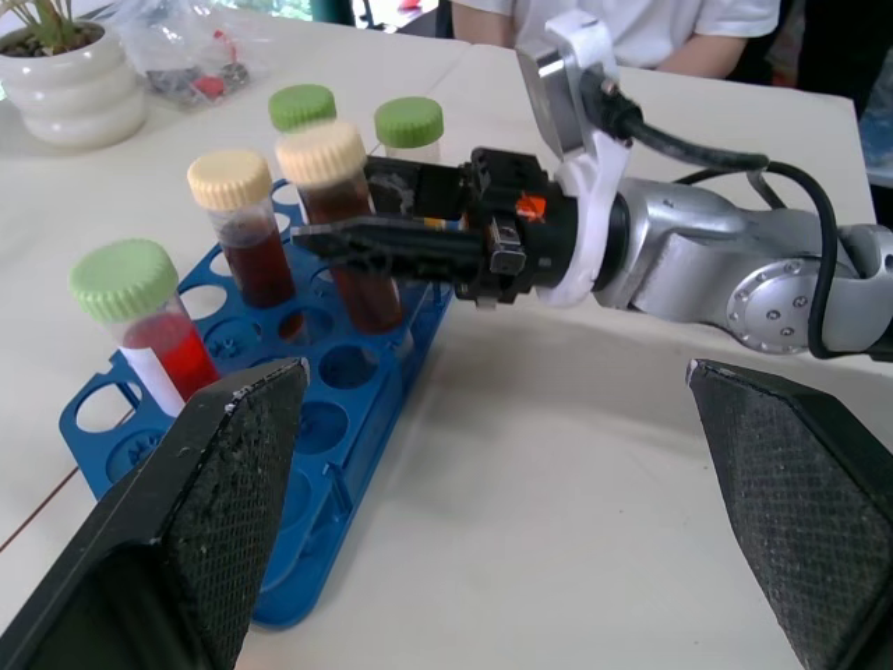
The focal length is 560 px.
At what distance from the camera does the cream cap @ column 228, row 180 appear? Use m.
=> 0.235
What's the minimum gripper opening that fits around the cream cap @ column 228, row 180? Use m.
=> 0.033
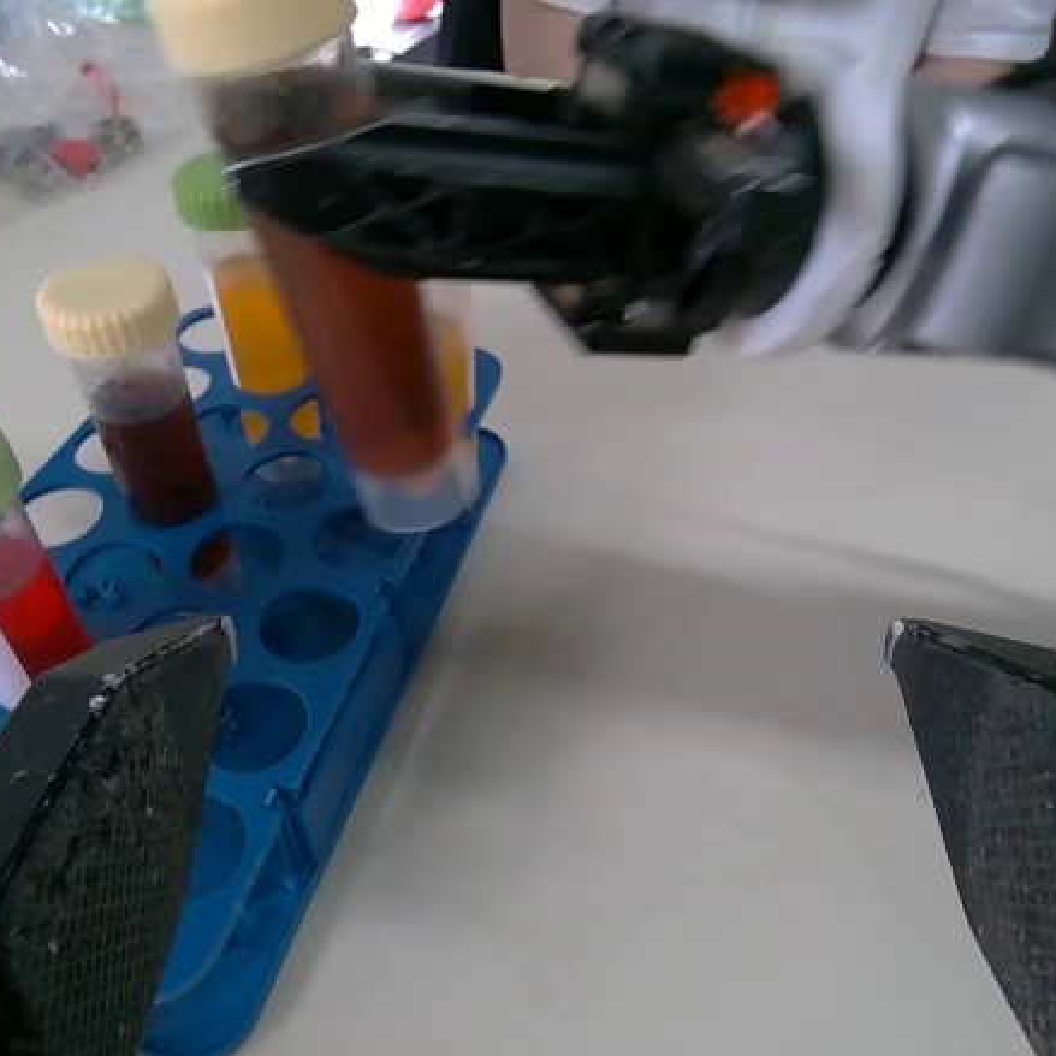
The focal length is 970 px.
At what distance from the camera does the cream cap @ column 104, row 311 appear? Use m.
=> 0.240
